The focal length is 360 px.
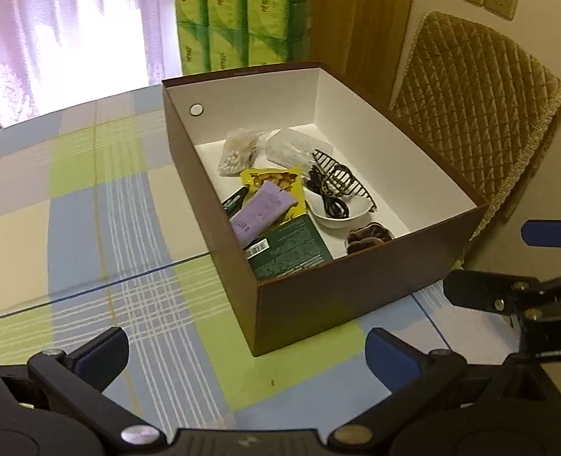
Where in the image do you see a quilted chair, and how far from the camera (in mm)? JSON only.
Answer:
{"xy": [479, 98], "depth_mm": 691}

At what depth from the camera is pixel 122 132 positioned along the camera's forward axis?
0.543 meters

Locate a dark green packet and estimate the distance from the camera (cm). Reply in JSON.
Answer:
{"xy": [289, 252], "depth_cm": 36.4}

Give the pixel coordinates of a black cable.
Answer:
[335,213]

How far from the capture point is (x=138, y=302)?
1.114ft

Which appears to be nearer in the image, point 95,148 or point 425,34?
point 95,148

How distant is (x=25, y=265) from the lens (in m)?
0.350

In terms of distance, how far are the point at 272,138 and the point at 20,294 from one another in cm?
38.6

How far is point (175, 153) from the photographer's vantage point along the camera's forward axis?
0.453 m

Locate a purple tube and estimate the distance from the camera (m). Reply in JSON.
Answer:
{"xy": [262, 213], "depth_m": 0.395}

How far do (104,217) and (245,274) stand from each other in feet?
0.852

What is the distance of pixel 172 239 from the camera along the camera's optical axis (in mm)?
401

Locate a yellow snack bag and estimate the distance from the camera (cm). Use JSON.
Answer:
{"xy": [279, 179], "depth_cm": 44.4}

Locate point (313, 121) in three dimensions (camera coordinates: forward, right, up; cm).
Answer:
(58.4, 5.6, 17.7)

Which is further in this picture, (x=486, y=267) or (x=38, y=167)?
(x=486, y=267)

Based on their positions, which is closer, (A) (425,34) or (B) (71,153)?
(B) (71,153)

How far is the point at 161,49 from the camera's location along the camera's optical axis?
1331 millimetres

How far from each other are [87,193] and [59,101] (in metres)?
1.196

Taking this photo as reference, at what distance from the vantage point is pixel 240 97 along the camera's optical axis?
496mm

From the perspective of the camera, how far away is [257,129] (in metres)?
0.549

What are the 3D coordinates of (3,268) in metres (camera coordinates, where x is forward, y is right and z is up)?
(0.341, -0.330, -0.046)

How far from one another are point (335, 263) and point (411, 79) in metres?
0.783
